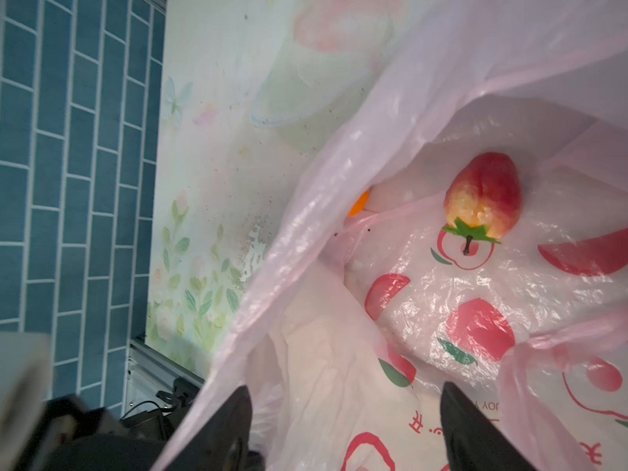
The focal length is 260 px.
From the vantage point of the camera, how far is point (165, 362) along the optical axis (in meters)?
0.555

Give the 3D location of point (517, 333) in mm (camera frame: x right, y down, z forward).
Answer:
(178, 79, 213)

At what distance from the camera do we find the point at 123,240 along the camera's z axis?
0.627m

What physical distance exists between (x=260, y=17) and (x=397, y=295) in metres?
0.445

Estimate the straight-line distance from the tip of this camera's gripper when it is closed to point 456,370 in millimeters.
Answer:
206

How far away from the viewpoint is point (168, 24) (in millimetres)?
609

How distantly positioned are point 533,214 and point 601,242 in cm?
4.8

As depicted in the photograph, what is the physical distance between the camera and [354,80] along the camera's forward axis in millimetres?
326

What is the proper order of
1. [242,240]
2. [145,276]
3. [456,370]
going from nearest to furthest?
[456,370], [242,240], [145,276]

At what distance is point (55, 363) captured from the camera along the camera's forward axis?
55.7 cm

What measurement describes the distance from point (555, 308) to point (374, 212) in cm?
18.1

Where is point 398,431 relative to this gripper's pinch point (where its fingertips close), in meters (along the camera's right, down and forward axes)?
(0.082, 0.141, 0.175)

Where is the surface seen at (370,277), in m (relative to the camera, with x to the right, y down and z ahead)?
(0.067, 0.046, 0.298)

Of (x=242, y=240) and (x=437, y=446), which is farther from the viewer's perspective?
(x=242, y=240)

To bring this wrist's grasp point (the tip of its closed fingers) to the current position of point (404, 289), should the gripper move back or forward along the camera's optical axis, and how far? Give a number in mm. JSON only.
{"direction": "forward", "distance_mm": 181}

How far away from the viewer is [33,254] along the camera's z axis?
0.523 m

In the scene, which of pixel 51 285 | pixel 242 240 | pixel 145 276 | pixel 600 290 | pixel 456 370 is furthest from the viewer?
pixel 145 276

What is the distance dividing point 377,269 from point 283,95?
0.273m

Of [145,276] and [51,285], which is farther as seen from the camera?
[145,276]

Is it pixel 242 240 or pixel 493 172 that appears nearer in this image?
pixel 493 172

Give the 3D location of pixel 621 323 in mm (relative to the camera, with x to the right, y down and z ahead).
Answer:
(230, 61, 176)

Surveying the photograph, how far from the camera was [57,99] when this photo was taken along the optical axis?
535 mm

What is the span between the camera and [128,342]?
0.650m

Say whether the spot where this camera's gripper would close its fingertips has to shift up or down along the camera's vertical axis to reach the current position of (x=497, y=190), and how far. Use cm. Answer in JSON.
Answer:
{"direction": "up", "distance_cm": 8.5}

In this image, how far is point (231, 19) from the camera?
477mm

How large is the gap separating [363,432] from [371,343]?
0.308ft

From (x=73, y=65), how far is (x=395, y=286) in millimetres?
694
